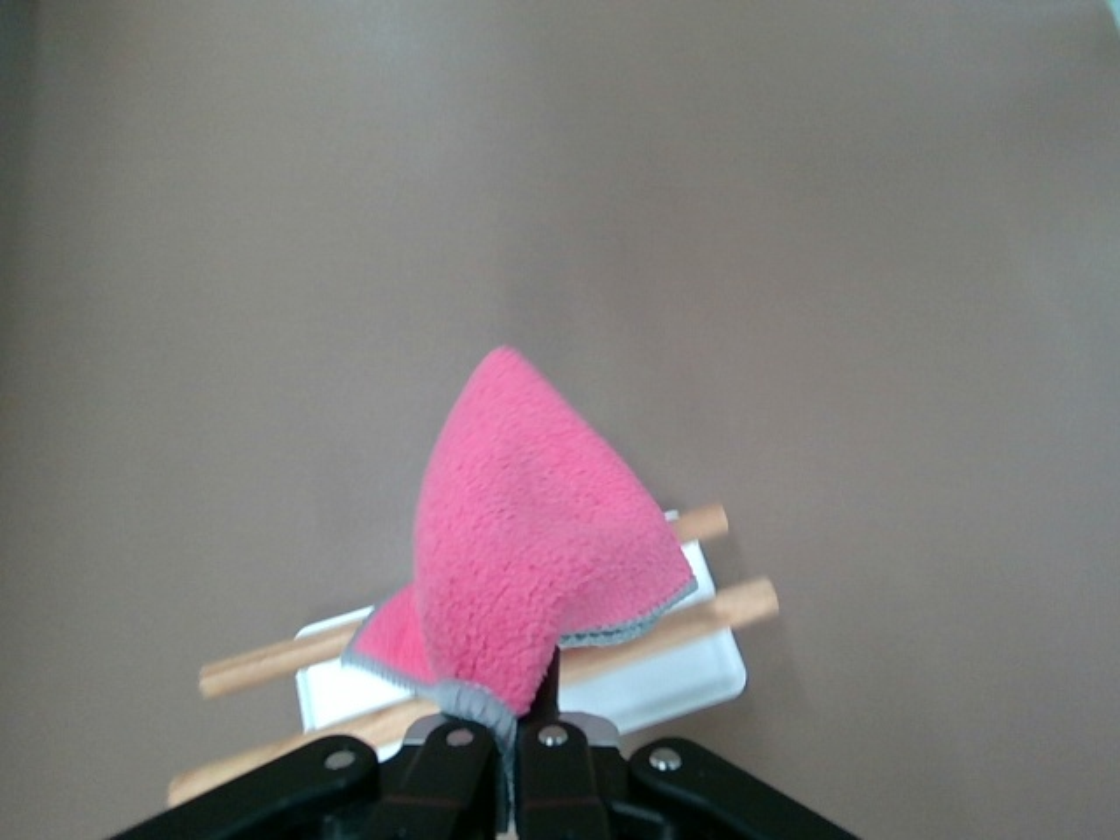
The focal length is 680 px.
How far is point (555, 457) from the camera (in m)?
0.165
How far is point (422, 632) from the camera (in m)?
0.147
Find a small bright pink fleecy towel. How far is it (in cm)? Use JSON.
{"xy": [546, 550], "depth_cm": 14.9}
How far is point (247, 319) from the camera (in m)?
0.468
